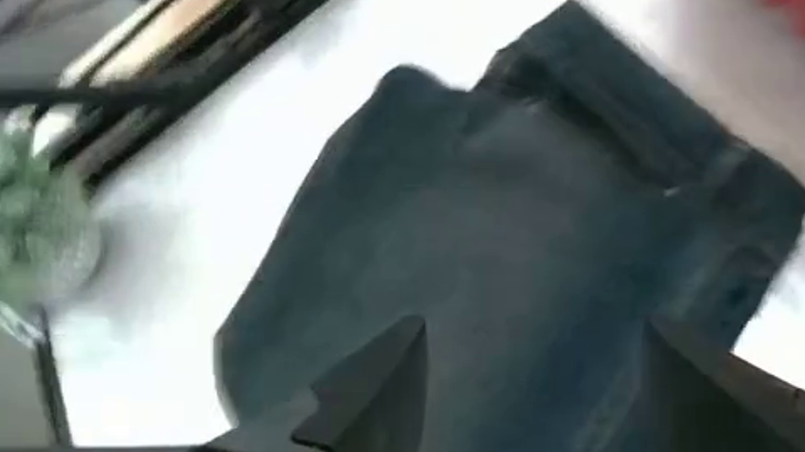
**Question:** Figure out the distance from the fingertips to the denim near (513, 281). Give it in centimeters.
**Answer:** 24.4 cm.

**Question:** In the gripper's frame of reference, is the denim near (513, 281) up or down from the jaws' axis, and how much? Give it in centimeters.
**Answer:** 8.7 cm down.

